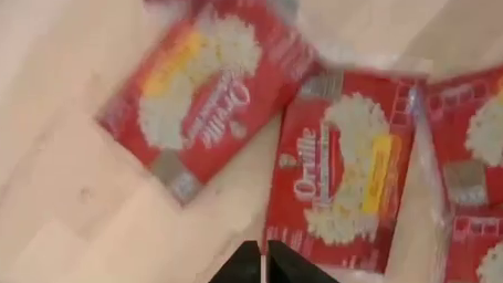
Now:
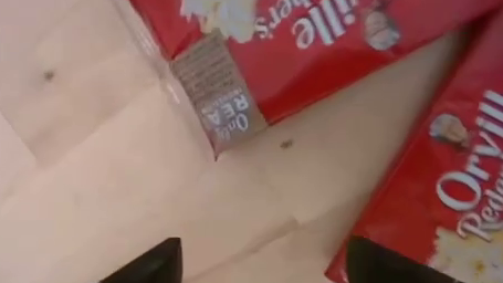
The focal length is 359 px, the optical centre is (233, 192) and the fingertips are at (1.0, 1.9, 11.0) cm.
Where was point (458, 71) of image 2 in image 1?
[282, 132]
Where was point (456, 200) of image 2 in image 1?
[305, 192]
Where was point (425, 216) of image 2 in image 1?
[296, 205]
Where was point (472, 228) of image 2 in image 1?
[320, 204]
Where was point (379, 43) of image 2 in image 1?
[239, 134]
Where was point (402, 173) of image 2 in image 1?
[277, 188]
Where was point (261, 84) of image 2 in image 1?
[195, 167]
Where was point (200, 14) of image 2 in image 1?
[157, 143]
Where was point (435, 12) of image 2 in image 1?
[257, 115]
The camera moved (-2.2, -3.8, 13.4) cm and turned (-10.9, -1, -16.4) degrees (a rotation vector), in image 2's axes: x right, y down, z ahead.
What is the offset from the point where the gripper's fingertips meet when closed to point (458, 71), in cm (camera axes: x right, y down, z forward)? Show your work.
Match in image 1: (282, 132)
Lens distortion: small
Without the rotation = (282, 132) rotated by (10.9, 1, 16.4) degrees = (317, 78)
Disparity in x = 317 - 458 = -141 px
Pixels from centre = 317 - 233 = 84 px
Depth = (focal length * move right - pixels from centre * move ahead) / disparity = (359 * (-2.2) - 84 * 13.4) / (-141) = (-789.8 - 1125.6) / (-141) = -1915.4 / (-141) = 13.6 cm
Right of the camera = (x - centre x) * depth / focal length = (458 - 233) * 13.6 / 359 = 8.5 cm
Down from the camera = (y - centre y) * depth / focal length = (71 - 192) * 13.6 / 359 = -4.6 cm
Offset = (right, down, depth) - fingertips = (8.5, -4.6, 13.6) - (1.0, 1.9, 11.0) = (7.5, -6.5, 2.6) cm
Would closing now pinch that exact spot? no
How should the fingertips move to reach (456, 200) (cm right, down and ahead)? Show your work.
Match in image 1: (305, 192)
Lens distortion: small
Without the rotation = (305, 192) rotated by (10.9, 1, 16.4) degrees = (319, 146)
Disparity in x = 319 - 456 = -137 px
Pixels from centre = 319 - 233 = 86 px
Depth = (focal length * move right - pixels from centre * move ahead) / disparity = (359 * (-2.2) - 86 * 13.4) / (-137) = (-789.8 - 1152.4) / (-137) = -1942.2 / (-137) = 14.2 cm
Right of the camera = (x - centre x) * depth / focal length = (456 - 233) * 14.2 / 359 = 8.8 cm
Down from the camera = (y - centre y) * depth / focal length = (200 - 192) * 14.2 / 359 = 0.3 cm
Offset = (right, down, depth) - fingertips = (8.8, 0.3, 14.2) - (1.0, 1.9, 11.0) = (7.8, -1.6, 3.2) cm
Would closing now pinch that exact spot? no
